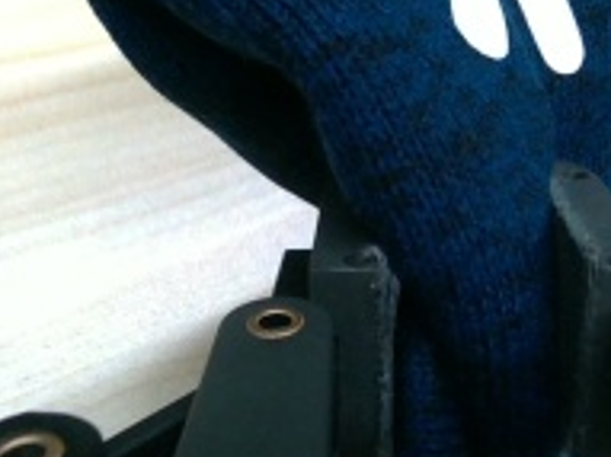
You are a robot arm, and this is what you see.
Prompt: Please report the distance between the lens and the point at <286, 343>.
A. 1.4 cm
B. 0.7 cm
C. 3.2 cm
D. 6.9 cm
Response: D.

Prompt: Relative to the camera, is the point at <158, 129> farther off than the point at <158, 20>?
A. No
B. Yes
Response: B.

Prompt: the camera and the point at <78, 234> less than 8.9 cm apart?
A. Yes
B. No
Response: B.

